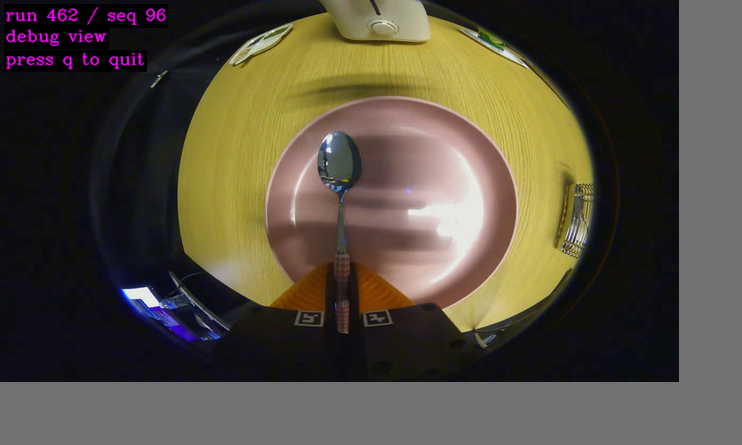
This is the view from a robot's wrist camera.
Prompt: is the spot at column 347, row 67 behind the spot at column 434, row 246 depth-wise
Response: yes

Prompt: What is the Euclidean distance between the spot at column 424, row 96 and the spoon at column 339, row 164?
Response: 12.3 centimeters

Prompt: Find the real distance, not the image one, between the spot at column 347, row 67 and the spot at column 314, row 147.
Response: 13.8 centimeters

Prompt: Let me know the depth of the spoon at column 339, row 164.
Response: 14.7 centimeters

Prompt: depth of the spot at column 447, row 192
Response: 13.2 centimeters

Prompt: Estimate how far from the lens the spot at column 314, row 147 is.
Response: 15.1 centimeters

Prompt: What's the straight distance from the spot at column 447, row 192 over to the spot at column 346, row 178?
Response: 8.9 centimeters

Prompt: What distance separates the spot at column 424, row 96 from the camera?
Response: 13.6 centimeters

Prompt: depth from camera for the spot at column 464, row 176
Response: 12.4 centimeters

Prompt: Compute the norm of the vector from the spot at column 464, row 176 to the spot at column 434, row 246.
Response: 7.7 centimeters

